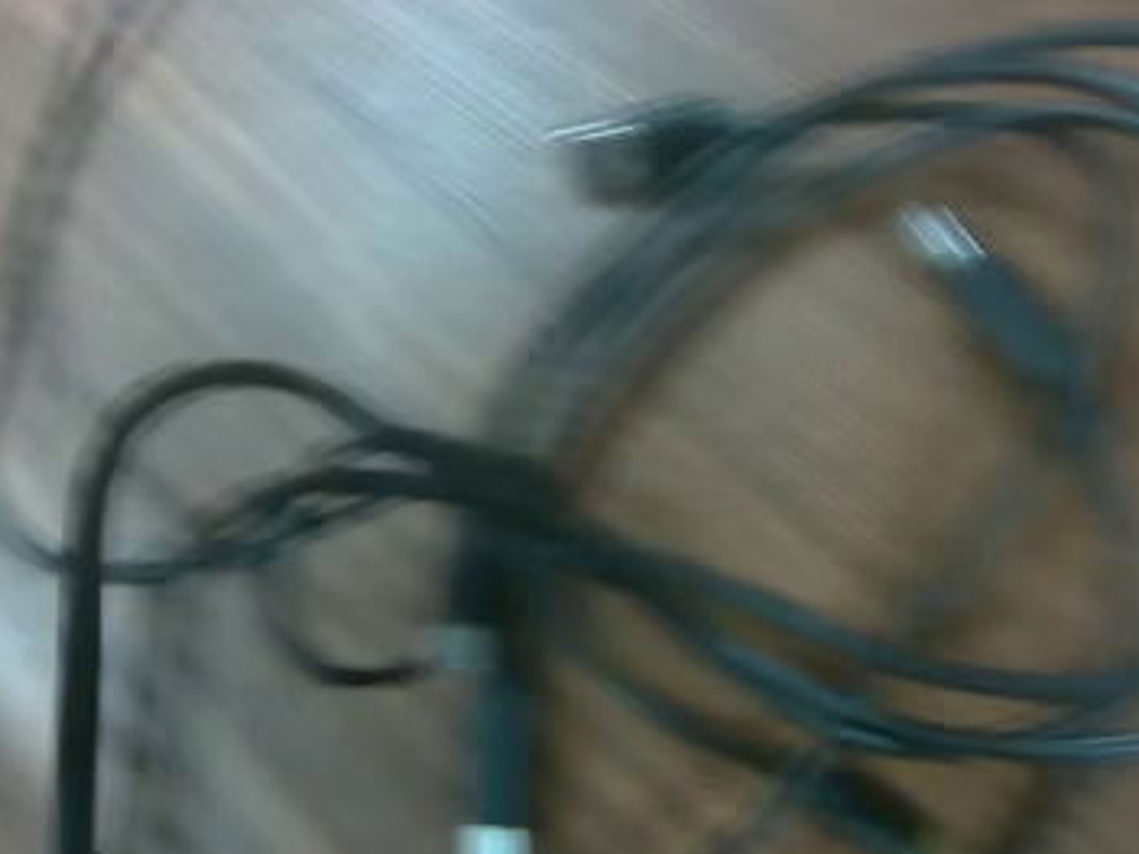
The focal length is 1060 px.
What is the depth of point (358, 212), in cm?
21.3
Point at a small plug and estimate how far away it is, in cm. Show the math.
Pixel: (640, 150)
Opposite edges: (577, 173), (739, 126)
Size in pixels = √((739 − 577)² + (173 − 126)²) = 169 px
True size ≈ 3.2 cm
Distance from the camera = focal length × true size ÷ size in pixels = 1060 × 3.2 ÷ 169 = 20.1 cm
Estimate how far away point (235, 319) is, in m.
0.214
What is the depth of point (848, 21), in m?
0.199
